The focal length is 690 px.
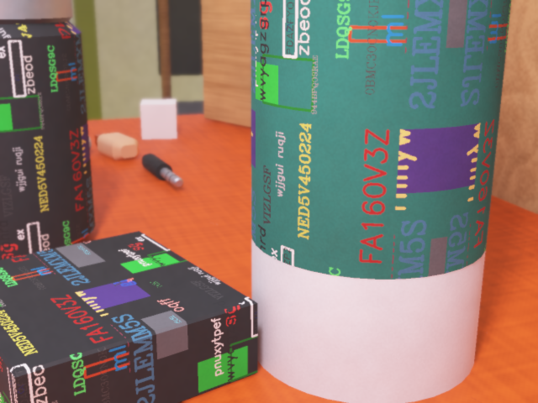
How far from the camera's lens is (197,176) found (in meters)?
0.454

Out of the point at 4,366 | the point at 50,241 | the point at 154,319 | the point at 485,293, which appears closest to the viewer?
the point at 4,366

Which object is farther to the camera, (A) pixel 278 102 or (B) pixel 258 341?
(B) pixel 258 341

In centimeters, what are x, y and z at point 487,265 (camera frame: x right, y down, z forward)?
(9.8, 2.9, 30.7)

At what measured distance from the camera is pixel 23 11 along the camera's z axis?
0.910 ft

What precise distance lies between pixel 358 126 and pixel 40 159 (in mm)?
165

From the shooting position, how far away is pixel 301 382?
20.9 cm

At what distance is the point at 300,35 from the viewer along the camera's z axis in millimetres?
180

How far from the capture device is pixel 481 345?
23.7 cm

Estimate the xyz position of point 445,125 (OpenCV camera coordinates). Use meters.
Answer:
(0.046, -0.020, 0.181)

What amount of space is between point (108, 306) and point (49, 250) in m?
0.057

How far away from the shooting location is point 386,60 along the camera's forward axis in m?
0.174

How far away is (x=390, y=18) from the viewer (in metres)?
0.171

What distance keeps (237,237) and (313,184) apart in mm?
157

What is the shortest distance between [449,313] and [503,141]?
8.94 inches

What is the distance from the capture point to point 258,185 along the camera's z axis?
0.208 meters

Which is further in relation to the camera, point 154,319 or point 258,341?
point 258,341
